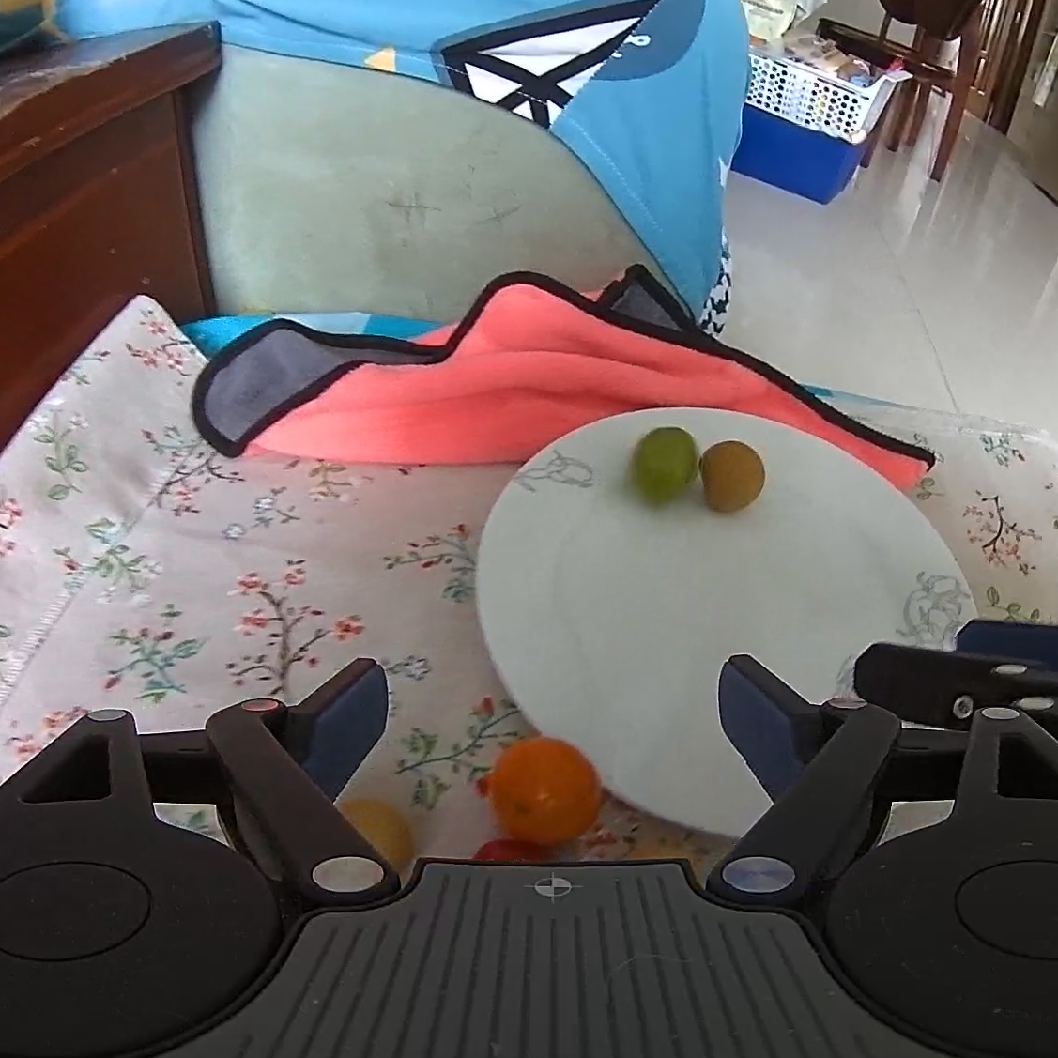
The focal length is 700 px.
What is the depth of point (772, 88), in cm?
143.0
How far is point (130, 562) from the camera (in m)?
0.254
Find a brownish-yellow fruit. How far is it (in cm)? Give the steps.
Pixel: (733, 475)
Edges: (728, 441), (738, 512)
Size in the image = √((738 - 728)² + (512 - 441)²) = 72 px
Actual size ≈ 3.0 cm
Distance from the camera = focal length × actual size / size in the image = 700 × 3.0 / 72 = 29.2 cm
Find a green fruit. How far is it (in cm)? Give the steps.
Pixel: (663, 466)
Edges: (636, 492), (691, 436)
Size in the image = √((691 - 636)² + (492 - 436)²) = 78 px
Actual size ≈ 3.4 cm
Distance from the camera = focal length × actual size / size in the image = 700 × 3.4 / 78 = 30.5 cm
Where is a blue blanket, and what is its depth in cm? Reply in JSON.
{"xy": [461, 32], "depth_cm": 28.8}
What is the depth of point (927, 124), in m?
2.223
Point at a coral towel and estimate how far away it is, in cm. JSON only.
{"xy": [555, 389], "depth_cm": 31.8}
